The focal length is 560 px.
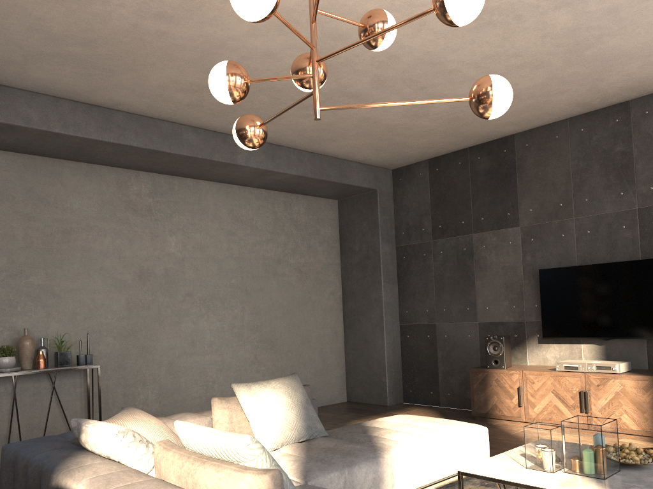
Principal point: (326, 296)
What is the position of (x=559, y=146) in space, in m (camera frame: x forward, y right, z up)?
(5.74, 2.38, 1.53)

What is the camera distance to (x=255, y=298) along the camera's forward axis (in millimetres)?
6709

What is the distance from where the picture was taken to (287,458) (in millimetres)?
3197

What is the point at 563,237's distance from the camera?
5.72 m

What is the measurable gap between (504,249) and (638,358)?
5.70 feet

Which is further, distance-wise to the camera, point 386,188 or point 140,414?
point 386,188

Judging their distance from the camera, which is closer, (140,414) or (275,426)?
(140,414)

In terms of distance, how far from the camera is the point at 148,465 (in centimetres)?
243

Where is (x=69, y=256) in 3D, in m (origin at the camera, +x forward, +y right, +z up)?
(5.30, -2.42, 0.37)

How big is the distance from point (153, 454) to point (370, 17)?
226 centimetres

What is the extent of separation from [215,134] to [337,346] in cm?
326

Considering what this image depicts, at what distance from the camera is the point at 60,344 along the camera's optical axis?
5031 mm

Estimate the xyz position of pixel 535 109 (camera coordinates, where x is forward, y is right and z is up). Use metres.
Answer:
(5.38, 2.00, 1.79)

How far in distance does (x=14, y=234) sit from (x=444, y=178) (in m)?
4.64

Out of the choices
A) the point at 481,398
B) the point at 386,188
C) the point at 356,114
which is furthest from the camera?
the point at 386,188

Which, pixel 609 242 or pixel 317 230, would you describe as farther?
pixel 317 230

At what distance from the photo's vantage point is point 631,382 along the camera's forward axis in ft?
15.6

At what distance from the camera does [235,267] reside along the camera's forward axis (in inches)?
258

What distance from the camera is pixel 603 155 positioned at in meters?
5.42

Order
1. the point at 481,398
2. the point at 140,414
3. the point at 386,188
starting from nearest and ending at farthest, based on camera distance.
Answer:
1. the point at 140,414
2. the point at 481,398
3. the point at 386,188

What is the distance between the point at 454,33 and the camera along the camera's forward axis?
3.84 meters

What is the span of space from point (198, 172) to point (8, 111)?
1.99 meters

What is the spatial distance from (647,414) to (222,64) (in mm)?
4308
